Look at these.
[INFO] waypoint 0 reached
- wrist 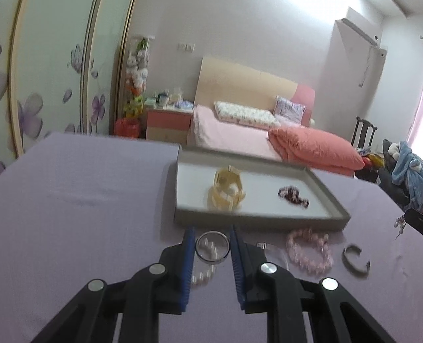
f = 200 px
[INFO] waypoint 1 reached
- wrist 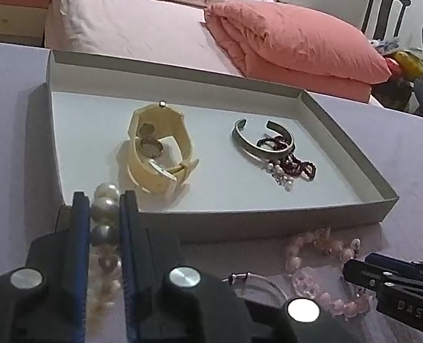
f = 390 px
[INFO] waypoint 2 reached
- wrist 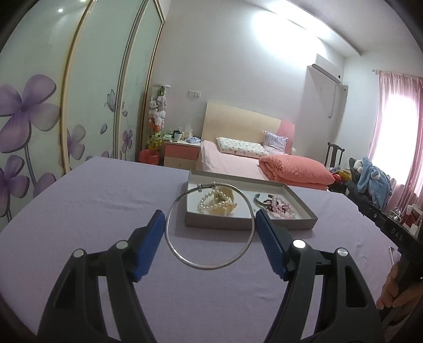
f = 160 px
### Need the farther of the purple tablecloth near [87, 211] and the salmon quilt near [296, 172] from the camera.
the salmon quilt

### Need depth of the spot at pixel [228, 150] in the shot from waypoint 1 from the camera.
1.2 feet

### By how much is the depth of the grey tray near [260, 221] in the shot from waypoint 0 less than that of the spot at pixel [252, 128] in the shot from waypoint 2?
6.6 feet

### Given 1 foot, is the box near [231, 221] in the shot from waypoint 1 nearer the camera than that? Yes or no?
yes

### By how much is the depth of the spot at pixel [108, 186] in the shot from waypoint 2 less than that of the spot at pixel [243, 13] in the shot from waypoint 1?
3.4 feet

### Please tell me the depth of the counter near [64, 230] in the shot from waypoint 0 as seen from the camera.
0.7 feet

